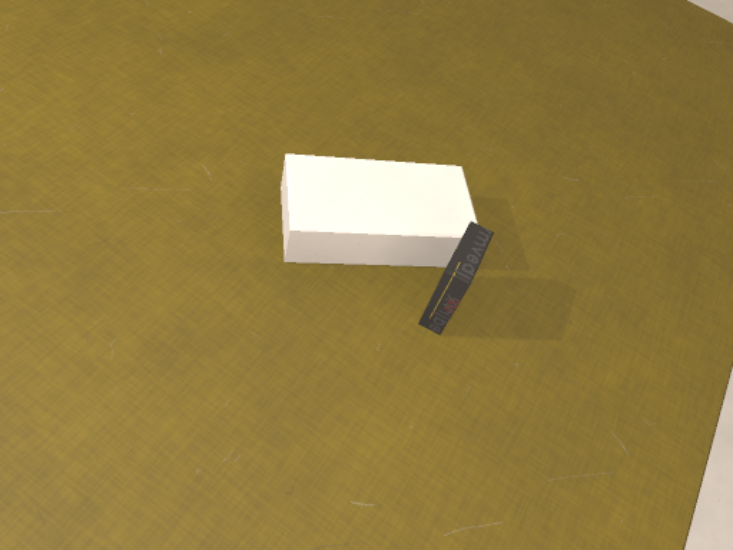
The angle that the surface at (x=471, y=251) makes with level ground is 0°.
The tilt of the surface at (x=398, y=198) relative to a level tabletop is 0°.
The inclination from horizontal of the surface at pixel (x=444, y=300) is 90°.
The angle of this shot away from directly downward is 38°.
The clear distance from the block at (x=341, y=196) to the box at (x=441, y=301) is 0.6 centimeters.
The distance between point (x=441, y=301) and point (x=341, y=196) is 8.4 centimeters.
